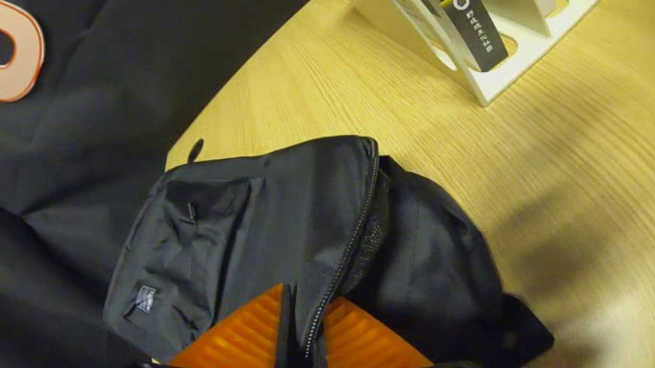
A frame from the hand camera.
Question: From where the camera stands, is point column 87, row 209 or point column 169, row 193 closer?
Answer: point column 169, row 193

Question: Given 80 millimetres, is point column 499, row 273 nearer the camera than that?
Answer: no

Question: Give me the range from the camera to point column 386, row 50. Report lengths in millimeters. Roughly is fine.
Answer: 345

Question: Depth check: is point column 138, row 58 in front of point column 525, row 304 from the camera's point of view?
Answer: no

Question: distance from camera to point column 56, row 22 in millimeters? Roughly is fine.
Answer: 343

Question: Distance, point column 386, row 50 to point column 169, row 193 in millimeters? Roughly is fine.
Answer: 369

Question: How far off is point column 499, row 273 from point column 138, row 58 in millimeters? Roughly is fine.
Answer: 711

